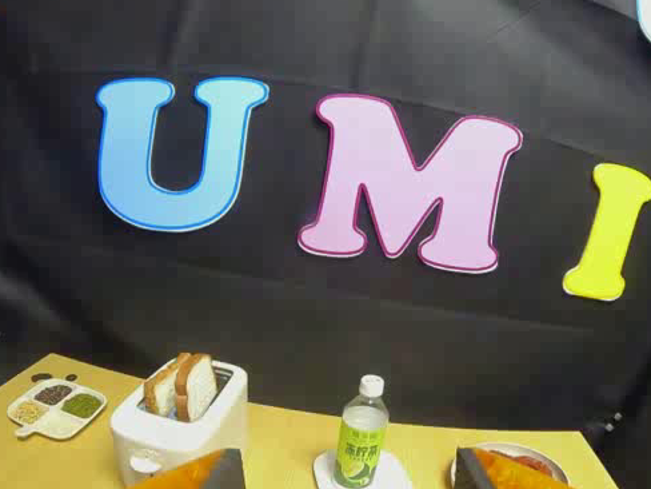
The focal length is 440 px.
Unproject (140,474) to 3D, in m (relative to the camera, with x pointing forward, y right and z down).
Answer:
(0.397, -0.217, 0.289)

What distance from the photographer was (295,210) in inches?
29.38

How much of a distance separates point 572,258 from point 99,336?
0.970m

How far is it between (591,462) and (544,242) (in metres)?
0.470

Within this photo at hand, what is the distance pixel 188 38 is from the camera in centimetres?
69.6

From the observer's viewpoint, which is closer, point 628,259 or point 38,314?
point 628,259

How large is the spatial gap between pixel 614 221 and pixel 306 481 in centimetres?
75.5

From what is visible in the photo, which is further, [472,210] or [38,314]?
[38,314]

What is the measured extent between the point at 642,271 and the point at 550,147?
353mm

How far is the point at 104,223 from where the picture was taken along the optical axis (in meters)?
0.776

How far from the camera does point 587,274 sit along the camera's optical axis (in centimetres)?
72.6

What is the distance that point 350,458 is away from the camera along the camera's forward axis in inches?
20.09

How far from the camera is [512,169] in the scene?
0.702 metres

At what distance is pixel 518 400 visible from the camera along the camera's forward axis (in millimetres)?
785

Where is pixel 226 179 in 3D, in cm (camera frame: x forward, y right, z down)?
(74.4, -17.4, -13.1)

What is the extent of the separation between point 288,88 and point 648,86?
70.0cm

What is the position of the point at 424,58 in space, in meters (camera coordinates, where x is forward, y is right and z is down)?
(0.677, 0.162, -0.371)

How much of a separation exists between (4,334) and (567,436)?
1297 millimetres

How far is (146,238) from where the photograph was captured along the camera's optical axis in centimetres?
77.6

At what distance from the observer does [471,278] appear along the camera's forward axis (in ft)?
2.444

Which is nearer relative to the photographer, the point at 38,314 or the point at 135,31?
the point at 135,31
